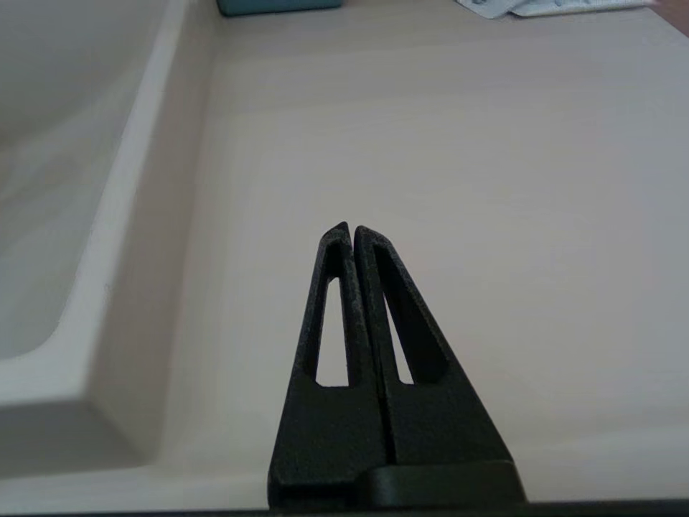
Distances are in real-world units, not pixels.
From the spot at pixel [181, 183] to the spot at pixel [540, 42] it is 31.0 cm.
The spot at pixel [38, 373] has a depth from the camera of 14.3 cm.
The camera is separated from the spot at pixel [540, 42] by 38.2 cm.
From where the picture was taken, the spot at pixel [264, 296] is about 23.3 cm away.
